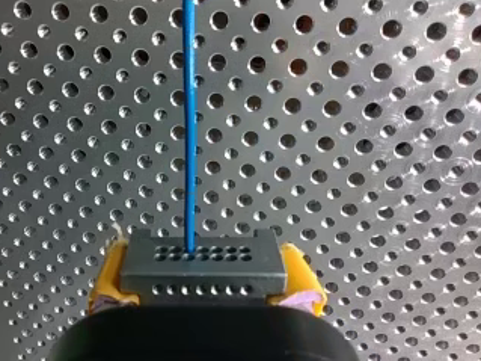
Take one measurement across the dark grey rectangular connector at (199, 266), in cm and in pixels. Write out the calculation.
Actual size ≈ 4.0 cm
Opposite edges: (122, 266), (284, 266)
Apparent size = 284 - 122 = 162 px
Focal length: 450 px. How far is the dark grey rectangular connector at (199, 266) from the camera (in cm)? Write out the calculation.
Depth = focal length × actual size / apparent size = 450 × 4.0 / 162 = 11.1 cm
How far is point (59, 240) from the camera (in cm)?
30.7
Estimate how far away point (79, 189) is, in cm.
28.3
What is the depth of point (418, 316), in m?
0.303
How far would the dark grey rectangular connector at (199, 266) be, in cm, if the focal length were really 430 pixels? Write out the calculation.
Depth = focal length × actual size / apparent size = 430 × 4.0 / 162 = 10.6 cm
